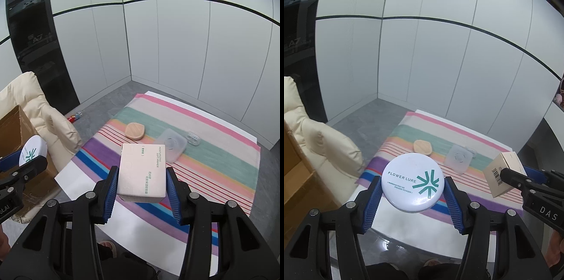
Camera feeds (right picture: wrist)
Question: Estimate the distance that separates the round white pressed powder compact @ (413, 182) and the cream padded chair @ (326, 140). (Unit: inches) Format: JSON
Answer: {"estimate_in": 14.6}

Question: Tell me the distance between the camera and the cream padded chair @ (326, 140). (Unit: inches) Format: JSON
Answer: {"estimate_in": 13.1}

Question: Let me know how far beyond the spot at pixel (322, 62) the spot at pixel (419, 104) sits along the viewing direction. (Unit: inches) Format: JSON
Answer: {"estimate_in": 28.6}

